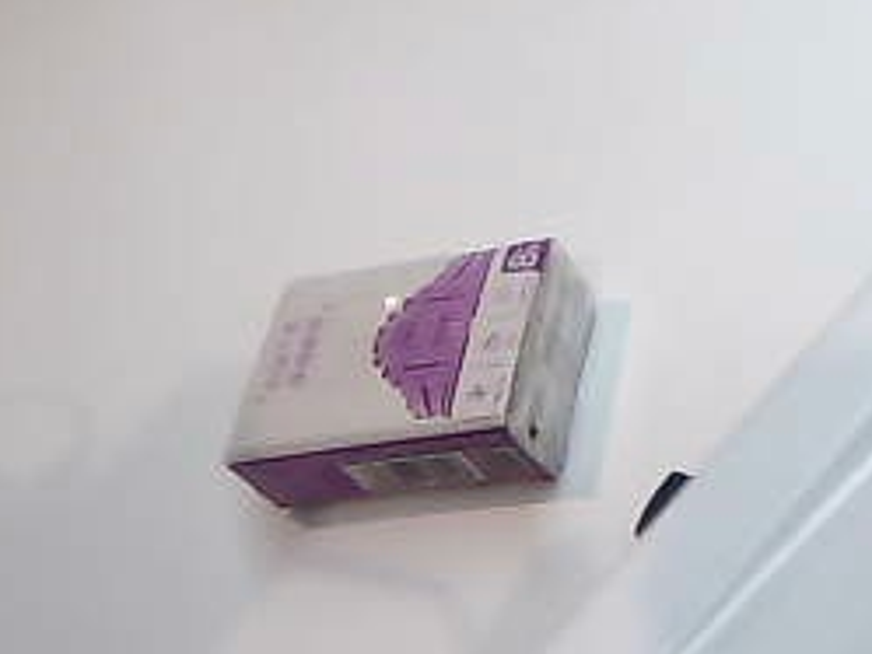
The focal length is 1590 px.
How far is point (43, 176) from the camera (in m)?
0.532
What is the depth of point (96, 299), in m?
0.473
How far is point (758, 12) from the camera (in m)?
0.435
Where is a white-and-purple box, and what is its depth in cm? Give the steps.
Pixel: (425, 372)
Endpoints: (245, 391), (583, 355)
Apparent size = √((583 − 245)² + (391 − 355)²) = 340 px
True size ≈ 7.9 cm
Distance from the camera = focal length × true size / apparent size = 1590 × 7.9 / 340 = 36.9 cm
